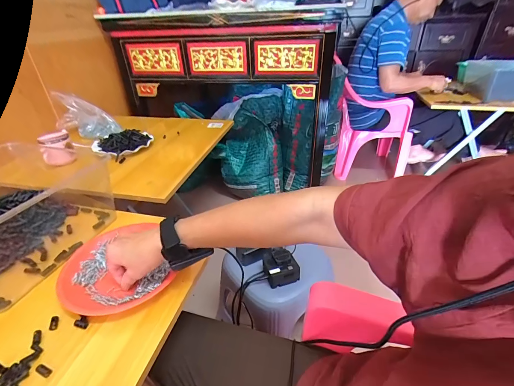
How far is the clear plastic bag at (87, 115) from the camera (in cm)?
96.2
